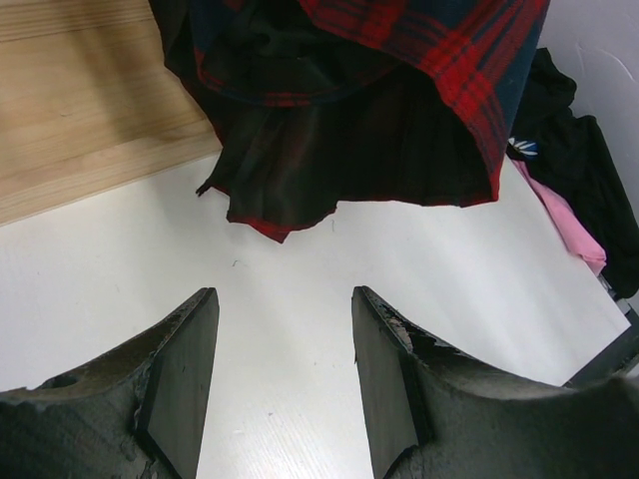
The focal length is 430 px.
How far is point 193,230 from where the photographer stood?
468mm

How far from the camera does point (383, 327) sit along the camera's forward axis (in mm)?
102

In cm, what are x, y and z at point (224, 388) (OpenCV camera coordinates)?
(-9.3, 14.5, 41.2)

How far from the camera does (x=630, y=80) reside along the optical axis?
639mm

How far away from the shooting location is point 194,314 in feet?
0.359

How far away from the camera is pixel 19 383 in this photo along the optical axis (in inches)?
13.74

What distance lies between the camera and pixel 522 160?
0.723 m

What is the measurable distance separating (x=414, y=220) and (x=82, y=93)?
44.2 centimetres

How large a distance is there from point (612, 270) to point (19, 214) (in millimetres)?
797

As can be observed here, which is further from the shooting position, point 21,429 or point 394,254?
point 394,254

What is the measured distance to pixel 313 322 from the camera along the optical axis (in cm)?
47.5

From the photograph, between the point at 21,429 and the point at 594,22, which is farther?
the point at 594,22

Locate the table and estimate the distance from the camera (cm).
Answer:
(60, 278), 39.5 cm

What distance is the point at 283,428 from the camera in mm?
417

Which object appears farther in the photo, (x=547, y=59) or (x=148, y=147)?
(x=547, y=59)

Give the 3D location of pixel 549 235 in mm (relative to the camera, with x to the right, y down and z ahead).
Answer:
(349, -7, 679)

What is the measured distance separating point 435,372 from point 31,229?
446 mm

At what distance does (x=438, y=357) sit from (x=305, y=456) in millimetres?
380
